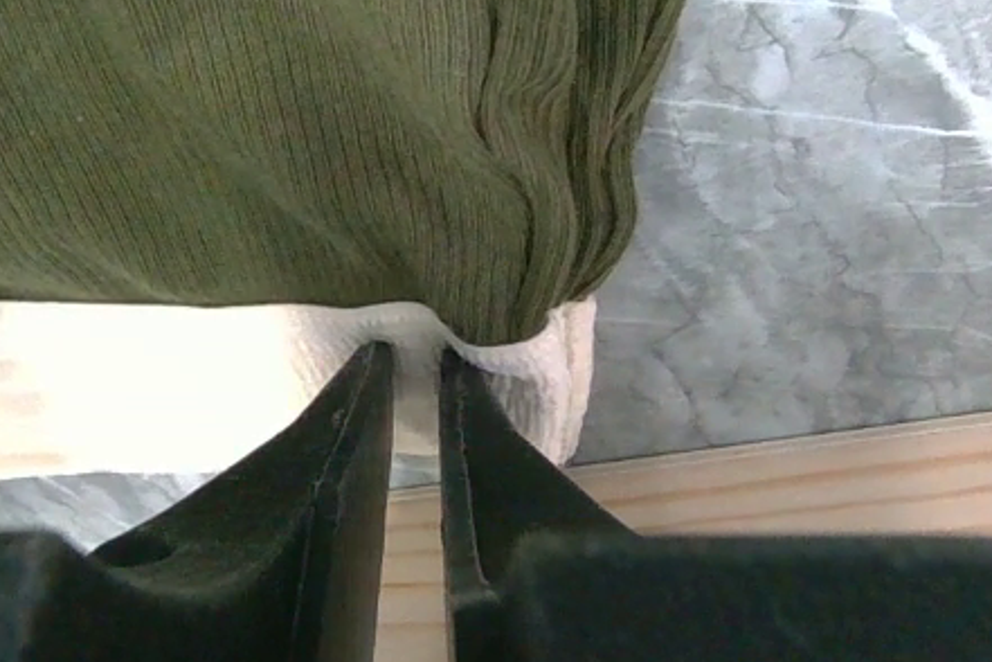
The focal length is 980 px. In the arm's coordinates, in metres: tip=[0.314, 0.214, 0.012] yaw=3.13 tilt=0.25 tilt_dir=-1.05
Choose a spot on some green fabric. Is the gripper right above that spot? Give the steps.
Green fabric: at (149, 5)
Where the gripper would land: (412, 364)
Error right in the image ≈ -0.031 m
Error up in the image ≈ 0.057 m
Image right, in the arm's axes = (cos(yaw), sin(yaw)) = (cos(3.13), sin(3.13)) = (-1.000, 0.012)
Image up, in the arm's axes = (-sin(yaw), cos(yaw)) = (-0.012, -1.000)
Move = error right × image right + error up × image up = -0.031 × (-1.000, 0.012) + 0.057 × (-0.012, -1.000) = (0.030, -0.057) m
New position = tip + move = (0.314, 0.214) + (0.030, -0.057) = (0.344, 0.157) m
Distance to move = √(0.030² + (-0.057)²) = 0.064 m
Lined up (within 0.02 m)? 0.064 ≥ 0.02, so no
